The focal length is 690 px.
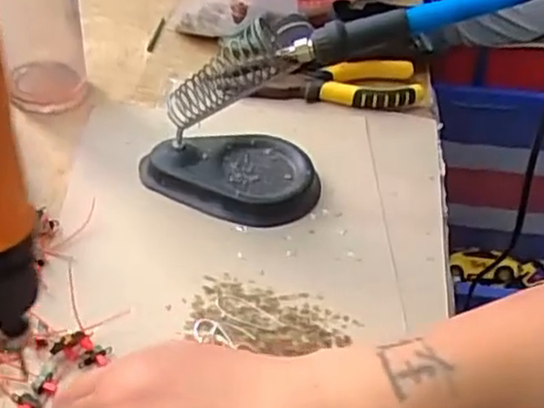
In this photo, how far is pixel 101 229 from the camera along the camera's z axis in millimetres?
429

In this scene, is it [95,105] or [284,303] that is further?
[95,105]

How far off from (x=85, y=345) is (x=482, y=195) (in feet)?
3.70

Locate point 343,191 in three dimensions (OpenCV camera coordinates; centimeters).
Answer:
(4.8, -0.8, 47.0)

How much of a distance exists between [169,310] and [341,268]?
0.11 metres

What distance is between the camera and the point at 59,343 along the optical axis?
0.35m

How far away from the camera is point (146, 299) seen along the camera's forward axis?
387 millimetres

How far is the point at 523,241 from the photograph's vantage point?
138.4 centimetres

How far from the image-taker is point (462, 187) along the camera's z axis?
1.34 m

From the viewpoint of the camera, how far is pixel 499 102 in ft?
3.98

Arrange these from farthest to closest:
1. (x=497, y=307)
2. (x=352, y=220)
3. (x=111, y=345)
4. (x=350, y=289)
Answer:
1. (x=352, y=220)
2. (x=350, y=289)
3. (x=111, y=345)
4. (x=497, y=307)

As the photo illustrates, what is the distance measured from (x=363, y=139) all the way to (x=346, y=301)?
0.515 feet

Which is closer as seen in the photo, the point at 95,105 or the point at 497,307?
the point at 497,307

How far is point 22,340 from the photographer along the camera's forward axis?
10.29 inches

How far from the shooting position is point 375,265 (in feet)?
1.40

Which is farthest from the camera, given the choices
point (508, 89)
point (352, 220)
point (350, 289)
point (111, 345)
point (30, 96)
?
point (508, 89)

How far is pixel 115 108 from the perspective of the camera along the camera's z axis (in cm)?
52.7

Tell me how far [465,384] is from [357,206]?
0.20 metres

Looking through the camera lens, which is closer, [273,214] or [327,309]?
[327,309]

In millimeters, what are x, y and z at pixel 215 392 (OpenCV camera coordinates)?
(-22, 72, 261)

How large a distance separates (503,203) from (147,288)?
3.656 ft

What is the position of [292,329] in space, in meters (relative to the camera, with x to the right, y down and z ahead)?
(0.011, 0.070, 0.379)

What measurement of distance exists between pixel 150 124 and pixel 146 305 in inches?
6.89
